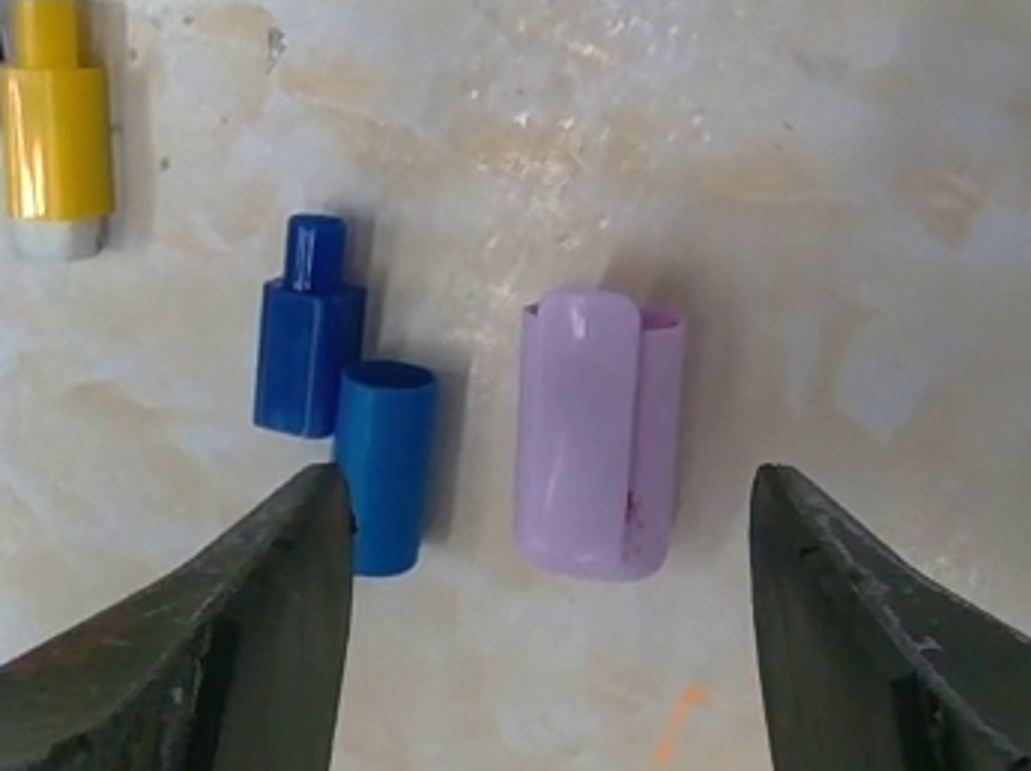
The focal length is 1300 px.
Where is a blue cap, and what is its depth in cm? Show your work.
Position in the image: (386, 389)
Edges: (376, 576), (391, 364)
Size in the image = sqrt((391 - 376)^2 + (576 - 364)^2) = 213 px
Real size ≈ 3.3 cm
Depth = focal length * real size / size in the image = 1300 * 3.3 / 213 = 20.1 cm
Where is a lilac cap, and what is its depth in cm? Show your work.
Position in the image: (599, 389)
Edges: (593, 578), (604, 291)
Size in the image = sqrt((604 - 593)^2 + (578 - 291)^2) = 287 px
Real size ≈ 4.2 cm
Depth = focal length * real size / size in the image = 1300 * 4.2 / 287 = 19.0 cm
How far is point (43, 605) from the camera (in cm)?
23.4
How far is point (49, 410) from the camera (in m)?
0.23
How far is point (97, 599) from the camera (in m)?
0.23
